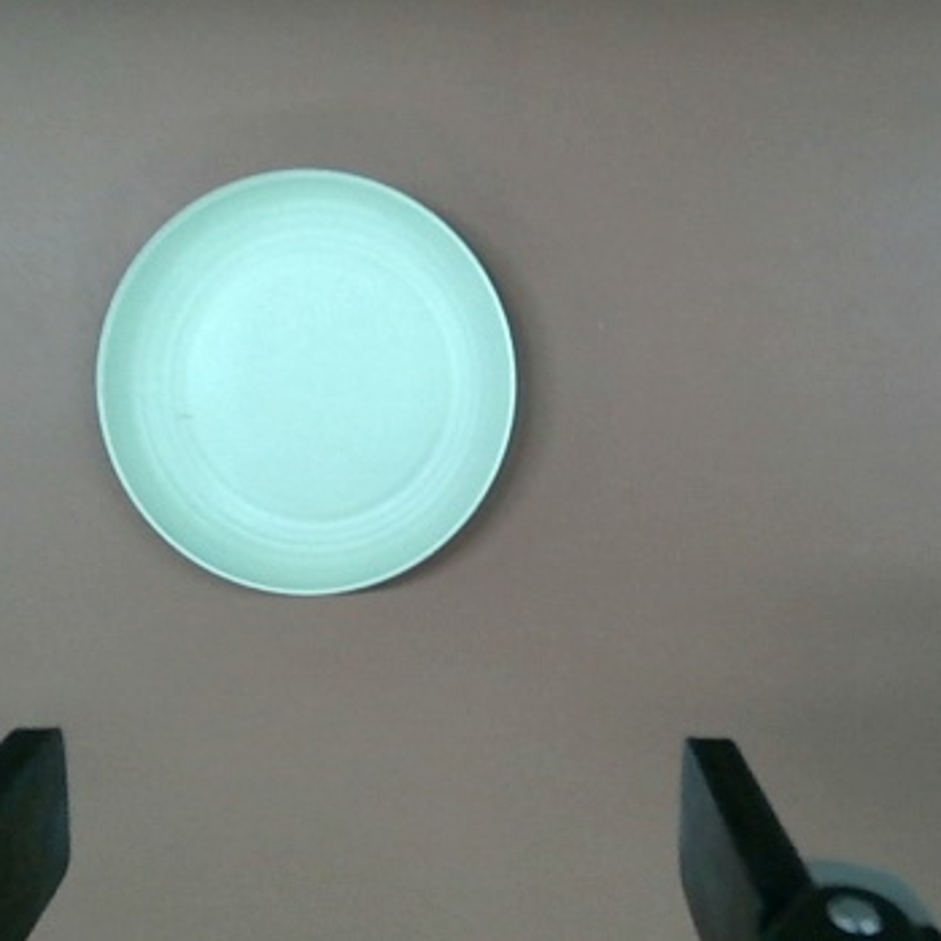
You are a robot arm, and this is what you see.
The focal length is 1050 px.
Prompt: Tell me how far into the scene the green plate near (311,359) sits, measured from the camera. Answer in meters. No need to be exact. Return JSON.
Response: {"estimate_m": 0.58}

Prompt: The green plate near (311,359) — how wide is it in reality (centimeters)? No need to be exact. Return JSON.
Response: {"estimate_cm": 23}

